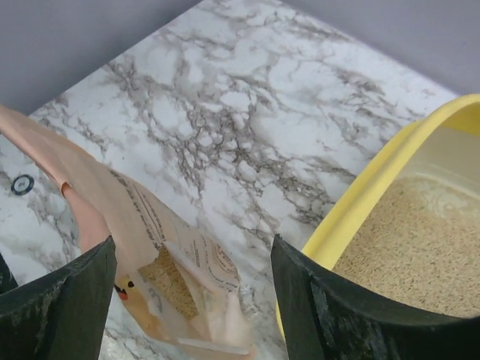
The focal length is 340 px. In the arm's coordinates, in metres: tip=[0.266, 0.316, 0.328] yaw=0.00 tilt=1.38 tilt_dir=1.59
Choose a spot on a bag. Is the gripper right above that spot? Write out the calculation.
Bag: at (203, 317)
Spot straight below the gripper: (221, 317)
Gap right in the image ≈ -0.016 m
Gap up in the image ≈ 0.002 m
Image right, in the arm's axes = (cos(yaw), sin(yaw)) = (cos(0.00), sin(0.00)) = (1.000, 0.000)
Image up, in the arm's axes = (-sin(yaw), cos(yaw)) = (0.000, 1.000)
Move = gap right * image right + gap up * image up = -0.016 * (1.000, 0.000) + 0.002 * (0.000, 1.000) = (-0.016, 0.002) m
New position = tip + move = (0.266, 0.316) + (-0.016, 0.002) = (0.250, 0.318) m
Length of the move = sqrt((-0.016)^2 + 0.002^2) = 0.016 m
Lined up (within 0.02 m)? 0.016 < 0.02, so yes
